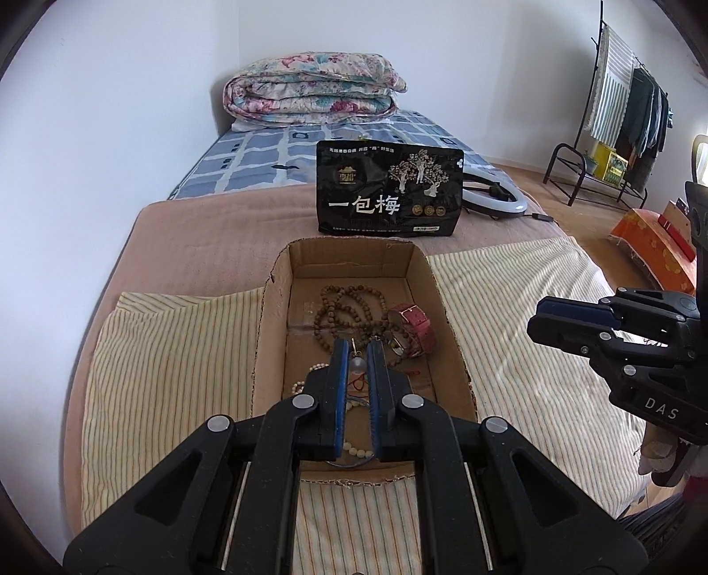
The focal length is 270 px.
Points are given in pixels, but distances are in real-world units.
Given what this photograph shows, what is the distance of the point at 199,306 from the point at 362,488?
287mm

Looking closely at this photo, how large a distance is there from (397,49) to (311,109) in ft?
2.60

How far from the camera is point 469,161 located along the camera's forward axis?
2.718ft

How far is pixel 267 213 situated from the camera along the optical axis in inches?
18.85

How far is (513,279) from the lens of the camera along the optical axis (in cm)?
38.8

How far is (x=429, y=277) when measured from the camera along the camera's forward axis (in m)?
0.30

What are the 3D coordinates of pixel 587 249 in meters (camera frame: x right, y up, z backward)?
(1.269, 0.160, -1.082)

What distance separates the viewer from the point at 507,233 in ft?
1.60

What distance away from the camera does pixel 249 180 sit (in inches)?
23.76

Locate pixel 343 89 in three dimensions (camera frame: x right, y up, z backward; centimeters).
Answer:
(-4.8, 75.9, -90.4)

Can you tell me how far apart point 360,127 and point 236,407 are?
3.476ft

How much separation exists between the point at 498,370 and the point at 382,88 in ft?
3.59

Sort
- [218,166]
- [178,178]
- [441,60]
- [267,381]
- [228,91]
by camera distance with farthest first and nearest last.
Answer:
[441,60], [228,91], [218,166], [178,178], [267,381]

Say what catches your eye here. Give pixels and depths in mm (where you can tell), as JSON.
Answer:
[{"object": "cardboard box", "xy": [426, 287], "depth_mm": 303}, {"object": "pearl earring", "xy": [357, 364]}]

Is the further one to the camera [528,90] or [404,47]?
[528,90]

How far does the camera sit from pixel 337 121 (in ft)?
3.30

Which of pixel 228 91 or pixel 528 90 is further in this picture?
pixel 528 90

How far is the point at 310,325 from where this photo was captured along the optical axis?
30.8 cm
